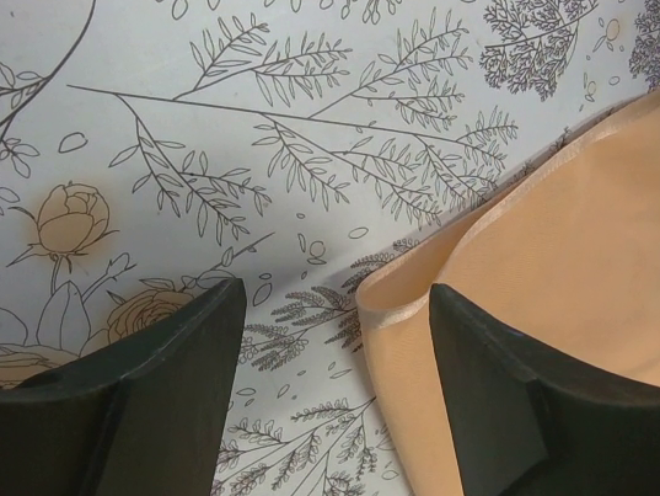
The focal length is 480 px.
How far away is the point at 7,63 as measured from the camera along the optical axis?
0.352 ft

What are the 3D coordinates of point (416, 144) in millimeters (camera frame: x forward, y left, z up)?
(170, -31, 37)

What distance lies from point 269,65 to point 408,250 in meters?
0.086

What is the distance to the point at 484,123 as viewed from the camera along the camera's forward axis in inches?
7.21

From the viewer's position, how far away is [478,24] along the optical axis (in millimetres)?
167

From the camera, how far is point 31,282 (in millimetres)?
124

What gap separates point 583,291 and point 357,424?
0.143 m

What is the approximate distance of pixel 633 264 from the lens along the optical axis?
272 mm

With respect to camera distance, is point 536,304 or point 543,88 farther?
point 536,304

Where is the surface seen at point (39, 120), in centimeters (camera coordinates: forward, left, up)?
(11.4, 6.9, 3.0)

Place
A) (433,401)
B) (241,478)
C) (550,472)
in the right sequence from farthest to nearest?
1. (433,401)
2. (241,478)
3. (550,472)

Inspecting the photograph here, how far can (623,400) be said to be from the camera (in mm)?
60

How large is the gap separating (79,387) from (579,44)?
0.707 ft

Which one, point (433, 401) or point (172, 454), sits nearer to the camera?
point (172, 454)

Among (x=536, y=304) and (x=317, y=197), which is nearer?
(x=317, y=197)

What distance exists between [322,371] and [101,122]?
113 millimetres

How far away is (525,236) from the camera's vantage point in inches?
8.37

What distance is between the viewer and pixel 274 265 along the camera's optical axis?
0.157 meters

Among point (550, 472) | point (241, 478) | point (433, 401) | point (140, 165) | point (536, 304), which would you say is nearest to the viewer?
point (550, 472)

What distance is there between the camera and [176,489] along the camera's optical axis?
0.308ft

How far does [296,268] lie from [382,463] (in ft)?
0.362

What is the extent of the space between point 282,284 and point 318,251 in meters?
0.017

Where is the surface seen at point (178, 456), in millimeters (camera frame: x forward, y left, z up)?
(95, 29, -40)
